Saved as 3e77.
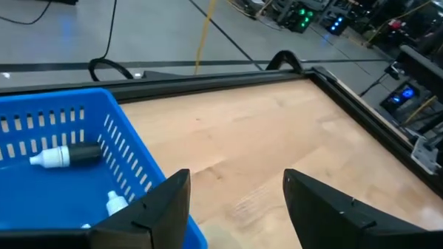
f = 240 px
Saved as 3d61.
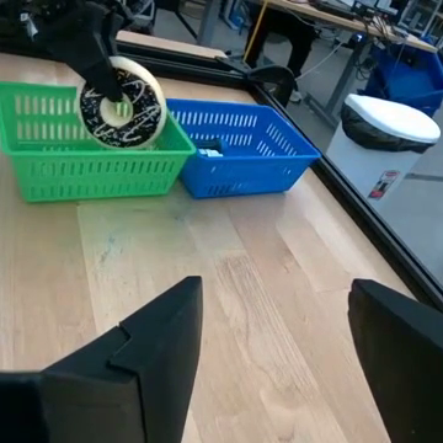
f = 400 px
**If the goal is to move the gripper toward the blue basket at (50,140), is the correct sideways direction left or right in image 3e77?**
left

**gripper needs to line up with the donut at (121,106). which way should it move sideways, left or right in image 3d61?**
left

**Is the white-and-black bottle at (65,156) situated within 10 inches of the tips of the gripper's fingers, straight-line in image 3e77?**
yes

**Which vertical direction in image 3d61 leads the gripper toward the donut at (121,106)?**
up

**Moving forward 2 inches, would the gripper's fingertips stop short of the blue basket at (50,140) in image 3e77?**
yes

